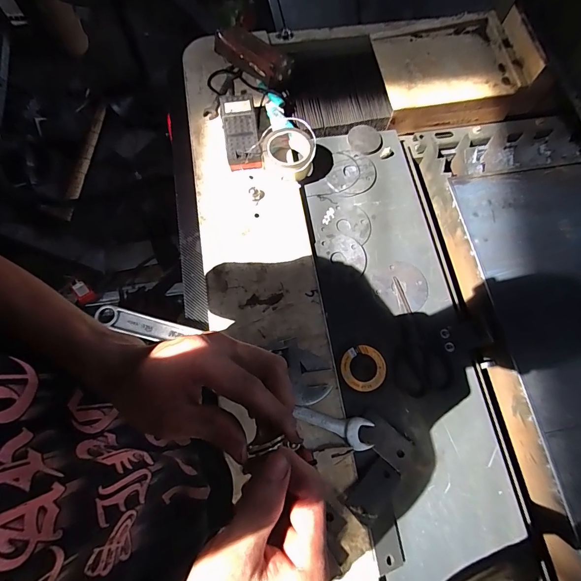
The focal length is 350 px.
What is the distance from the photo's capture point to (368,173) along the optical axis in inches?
29.72

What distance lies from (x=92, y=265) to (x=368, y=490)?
1356 millimetres

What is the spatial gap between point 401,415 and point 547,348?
11.38 inches

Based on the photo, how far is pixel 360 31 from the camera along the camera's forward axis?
0.861 meters

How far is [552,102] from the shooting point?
80.9 centimetres

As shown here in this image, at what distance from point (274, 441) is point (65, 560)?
17.1 centimetres

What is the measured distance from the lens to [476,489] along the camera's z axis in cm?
56.9

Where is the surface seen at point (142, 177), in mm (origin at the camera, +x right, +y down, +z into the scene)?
(-677, -520, 1601)

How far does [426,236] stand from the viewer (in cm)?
71.6

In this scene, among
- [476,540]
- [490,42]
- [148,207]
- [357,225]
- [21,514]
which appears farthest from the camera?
[148,207]

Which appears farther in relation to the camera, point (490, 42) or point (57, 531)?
point (490, 42)

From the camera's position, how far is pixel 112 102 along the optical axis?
1655 millimetres

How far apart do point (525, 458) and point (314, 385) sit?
42.1cm

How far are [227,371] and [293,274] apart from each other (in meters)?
0.451

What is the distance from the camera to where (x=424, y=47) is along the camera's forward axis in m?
0.816

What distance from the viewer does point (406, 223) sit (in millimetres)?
728

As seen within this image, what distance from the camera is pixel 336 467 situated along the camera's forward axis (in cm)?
56.2

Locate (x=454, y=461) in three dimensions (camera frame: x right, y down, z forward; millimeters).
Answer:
(274, 286, 585)

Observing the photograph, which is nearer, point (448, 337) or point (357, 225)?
point (448, 337)

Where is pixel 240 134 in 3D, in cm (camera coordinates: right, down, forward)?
(-10.1, -31.3, 70.2)

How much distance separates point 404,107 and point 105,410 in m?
0.792

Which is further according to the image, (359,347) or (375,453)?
(359,347)

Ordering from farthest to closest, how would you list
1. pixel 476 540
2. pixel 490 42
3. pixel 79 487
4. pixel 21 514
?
pixel 490 42, pixel 476 540, pixel 79 487, pixel 21 514
